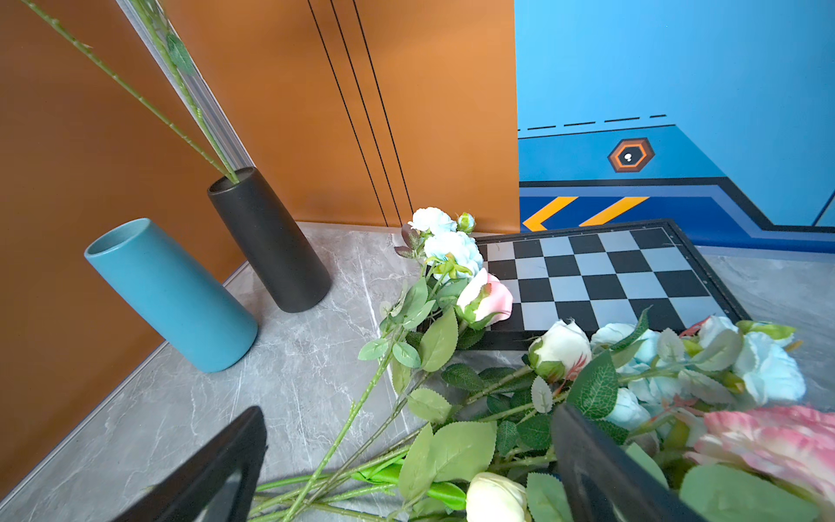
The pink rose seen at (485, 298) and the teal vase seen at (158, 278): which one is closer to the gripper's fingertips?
The pink rose
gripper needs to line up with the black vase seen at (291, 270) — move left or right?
Left
